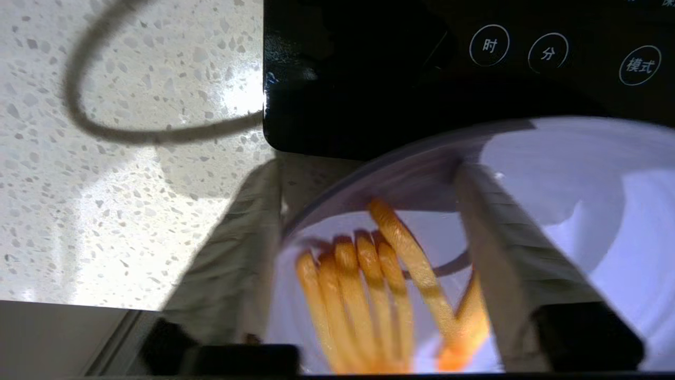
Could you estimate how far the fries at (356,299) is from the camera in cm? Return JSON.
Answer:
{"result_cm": 14.1}
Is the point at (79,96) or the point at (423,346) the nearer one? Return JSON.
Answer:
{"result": "point at (79,96)"}
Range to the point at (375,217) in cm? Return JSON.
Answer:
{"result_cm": 12.8}
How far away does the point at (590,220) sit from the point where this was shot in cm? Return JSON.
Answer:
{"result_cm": 12.9}
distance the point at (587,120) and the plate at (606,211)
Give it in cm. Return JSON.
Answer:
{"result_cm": 3.7}
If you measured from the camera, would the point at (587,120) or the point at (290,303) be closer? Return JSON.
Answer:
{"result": "point at (587,120)"}
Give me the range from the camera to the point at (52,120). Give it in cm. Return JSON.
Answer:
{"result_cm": 13.0}
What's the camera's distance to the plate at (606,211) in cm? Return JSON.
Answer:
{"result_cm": 12.6}
